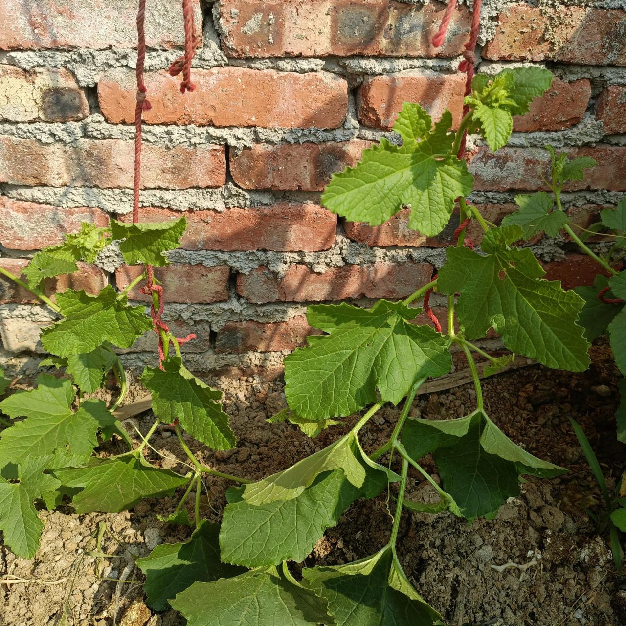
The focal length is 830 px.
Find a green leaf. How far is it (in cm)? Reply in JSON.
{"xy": [361, 359], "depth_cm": 67.7}
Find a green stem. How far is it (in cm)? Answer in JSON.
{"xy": [399, 505], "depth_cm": 67.9}
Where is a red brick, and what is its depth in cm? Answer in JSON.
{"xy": [231, 99], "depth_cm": 76.2}
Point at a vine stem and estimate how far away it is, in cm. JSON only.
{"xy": [577, 238], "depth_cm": 80.1}
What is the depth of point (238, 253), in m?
0.837
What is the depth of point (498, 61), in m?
0.778
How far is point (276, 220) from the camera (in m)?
0.821
